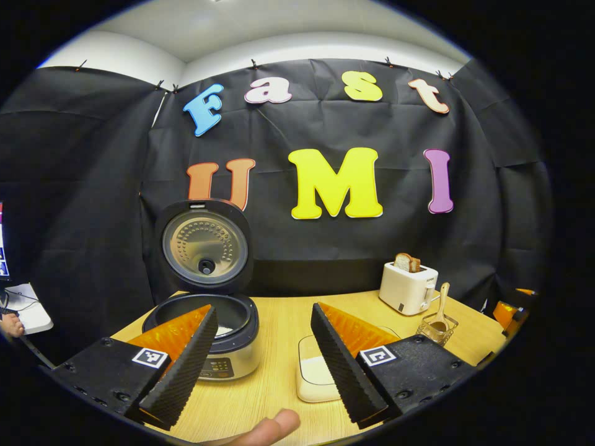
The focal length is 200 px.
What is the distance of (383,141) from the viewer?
64.6cm

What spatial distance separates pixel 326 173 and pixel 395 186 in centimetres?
26.5

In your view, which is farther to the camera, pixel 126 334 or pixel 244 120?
pixel 244 120

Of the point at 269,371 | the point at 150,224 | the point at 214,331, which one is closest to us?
the point at 214,331

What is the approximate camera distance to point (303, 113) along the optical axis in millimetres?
695

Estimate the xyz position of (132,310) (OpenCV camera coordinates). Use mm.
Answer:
(-755, 481, 593)

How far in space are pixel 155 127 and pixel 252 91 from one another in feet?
1.92

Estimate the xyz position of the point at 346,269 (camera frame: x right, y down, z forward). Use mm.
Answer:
(190, 195, 709)

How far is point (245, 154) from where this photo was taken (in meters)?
0.75

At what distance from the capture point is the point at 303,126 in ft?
2.29

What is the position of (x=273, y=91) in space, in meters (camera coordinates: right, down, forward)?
(-0.081, -0.690, 0.717)

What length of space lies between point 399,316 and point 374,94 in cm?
95.6

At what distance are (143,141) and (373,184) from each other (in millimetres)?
1116

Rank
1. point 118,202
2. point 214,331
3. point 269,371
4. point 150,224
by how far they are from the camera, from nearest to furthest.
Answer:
point 214,331, point 269,371, point 118,202, point 150,224

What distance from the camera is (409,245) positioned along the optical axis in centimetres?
64.9

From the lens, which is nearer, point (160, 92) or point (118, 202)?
point (118, 202)

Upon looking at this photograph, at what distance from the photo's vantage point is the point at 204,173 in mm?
754

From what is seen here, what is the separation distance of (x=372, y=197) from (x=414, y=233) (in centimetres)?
22.4

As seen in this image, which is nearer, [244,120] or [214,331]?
[214,331]

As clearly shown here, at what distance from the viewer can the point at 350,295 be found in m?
0.72

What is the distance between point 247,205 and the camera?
726mm

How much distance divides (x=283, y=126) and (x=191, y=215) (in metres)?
0.58

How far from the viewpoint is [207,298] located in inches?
14.83
